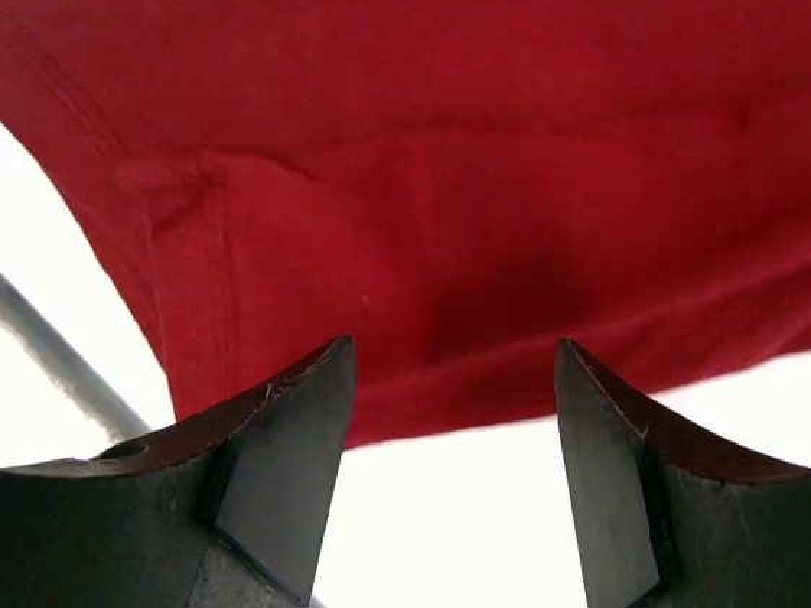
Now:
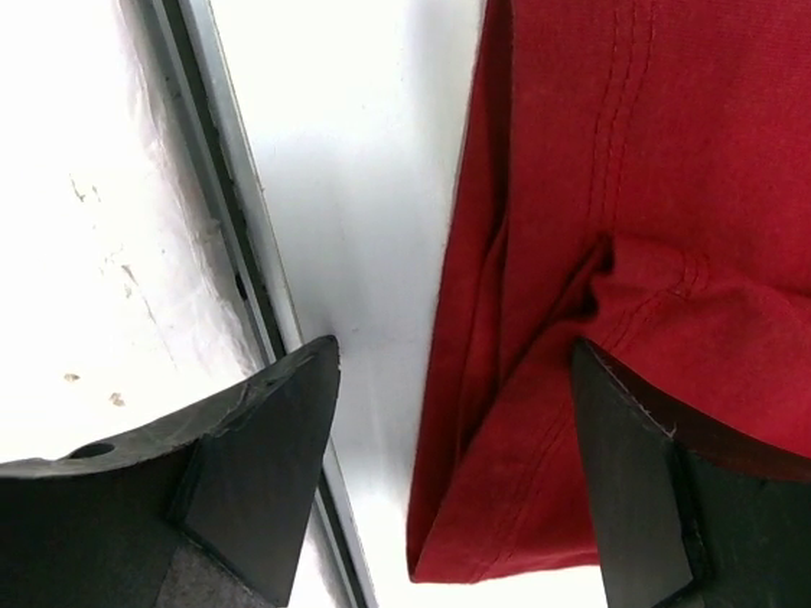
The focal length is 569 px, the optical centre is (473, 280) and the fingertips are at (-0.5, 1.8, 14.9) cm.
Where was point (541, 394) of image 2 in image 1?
[182, 283]
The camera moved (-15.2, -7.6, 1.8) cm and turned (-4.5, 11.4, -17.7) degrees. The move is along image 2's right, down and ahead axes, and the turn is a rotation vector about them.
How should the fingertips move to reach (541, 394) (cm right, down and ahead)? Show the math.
Same point in image 1: (182, 283)
Lens distortion: small
With the camera's turn undone = (182, 283) rotated by (4.5, -11.4, 17.7) degrees = (42, 115)
Parallax in x = 42 − 541 = -499 px
Pixels from centre = 42 − 473 = -431 px
Depth = (focal length × move right − pixels from centre × move ahead) ÷ parallax = (569 × (-15.2) − (-431) × 1.8) ÷ (-499) = (-8648.8 − (-775.8)) ÷ (-499) = -7873 ÷ (-499) = 15.8 cm
Right of the camera = (x − centre x) × depth ÷ focal length = (541 − 473) × 15.8 ÷ 569 = 1.9 cm
Down from the camera = (y − centre y) × depth ÷ focal length = (394 − 280) × 15.8 ÷ 569 = 3.2 cm
Offset = (right, down, depth) − fingertips = (1.9, 3.2, 15.8) − (-0.5, 1.8, 14.9) = (2.4, 1.4, 0.9) cm
Would closing now pinch that exact spot? maybe
